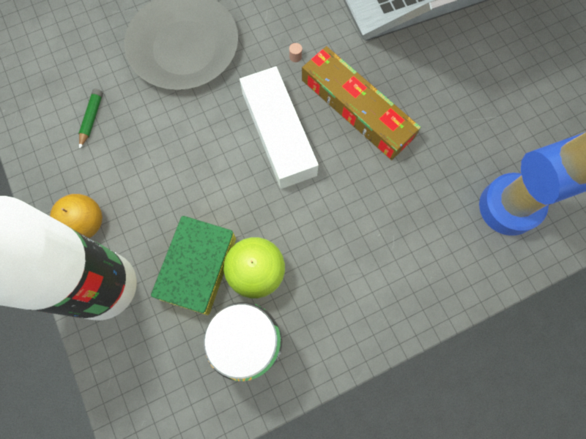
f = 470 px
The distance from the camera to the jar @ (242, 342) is 19 inches.
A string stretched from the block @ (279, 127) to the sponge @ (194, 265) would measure 8 inches.
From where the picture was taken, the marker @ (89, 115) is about 26 inches away.
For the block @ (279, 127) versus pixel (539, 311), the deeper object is pixel (539, 311).
